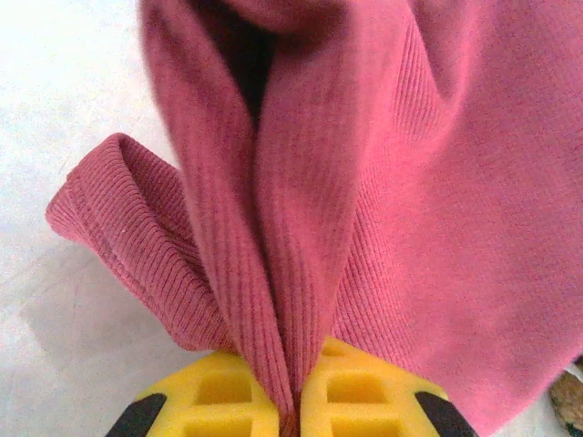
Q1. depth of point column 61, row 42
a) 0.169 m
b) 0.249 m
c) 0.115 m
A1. a

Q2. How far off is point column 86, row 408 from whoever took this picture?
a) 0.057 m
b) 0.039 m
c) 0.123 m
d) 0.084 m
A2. c

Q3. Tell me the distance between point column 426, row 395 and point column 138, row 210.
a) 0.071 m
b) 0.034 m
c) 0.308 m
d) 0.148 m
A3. a

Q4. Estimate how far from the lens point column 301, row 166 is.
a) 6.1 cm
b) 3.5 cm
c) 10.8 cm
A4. a

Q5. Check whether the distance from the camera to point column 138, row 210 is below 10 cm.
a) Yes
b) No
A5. a

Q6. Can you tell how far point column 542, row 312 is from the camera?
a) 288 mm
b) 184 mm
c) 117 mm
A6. c

